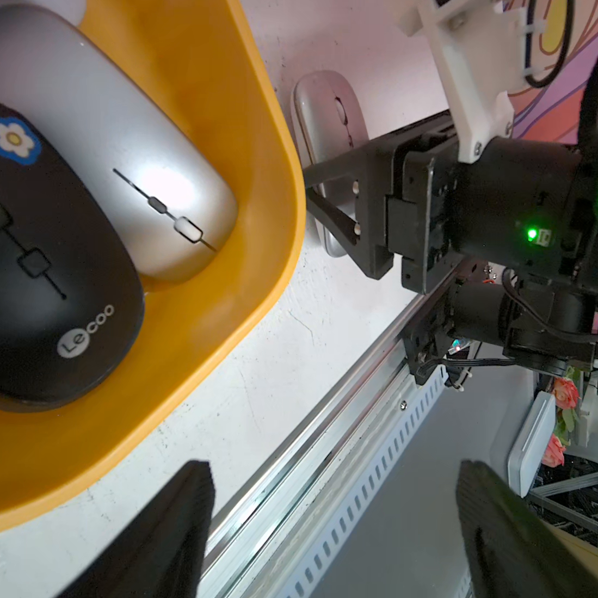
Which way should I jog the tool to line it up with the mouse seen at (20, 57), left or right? left
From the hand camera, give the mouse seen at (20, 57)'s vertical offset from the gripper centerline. up: 9.4 cm
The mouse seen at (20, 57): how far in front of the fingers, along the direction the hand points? 7.1 cm
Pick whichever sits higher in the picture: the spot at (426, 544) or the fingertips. the fingertips
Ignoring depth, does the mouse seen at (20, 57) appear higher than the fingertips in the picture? yes
